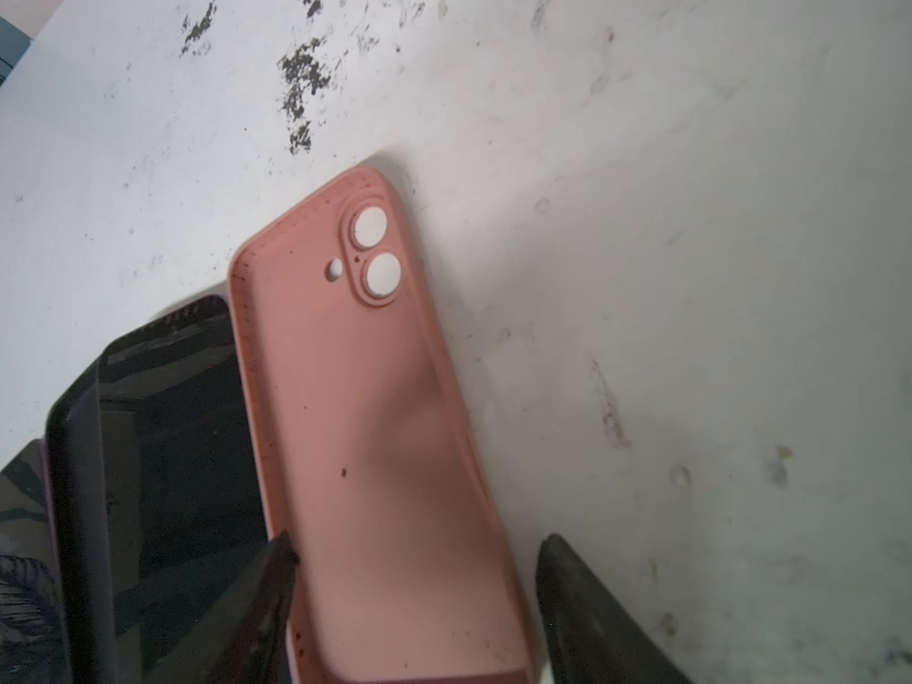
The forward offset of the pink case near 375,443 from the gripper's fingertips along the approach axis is 1.2 inches.
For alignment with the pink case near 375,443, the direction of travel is left.
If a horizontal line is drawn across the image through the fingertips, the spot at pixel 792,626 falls below it.
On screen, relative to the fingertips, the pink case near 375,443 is higher.
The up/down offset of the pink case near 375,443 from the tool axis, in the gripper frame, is 0.2 inches up.
